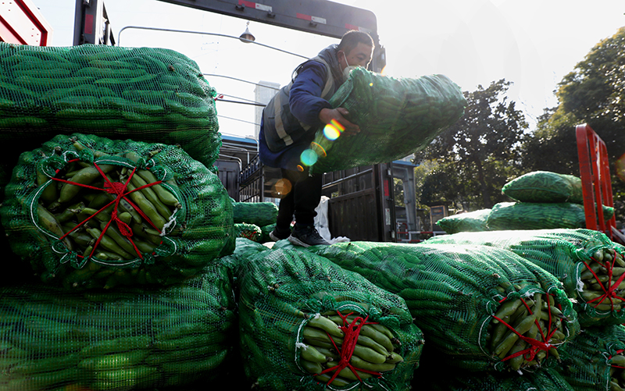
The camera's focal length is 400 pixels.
The real-world width of the red rope tie at (114, 216) is close to 1.0 feet.
The real-world width of the green mesh sack at (468, 300) is close to 1.3 feet.
The real-world width of the black shoe at (306, 236) is close to 0.4 feet.
In this image, the depth of the black shoe at (306, 236) is roughly 6.7 feet.
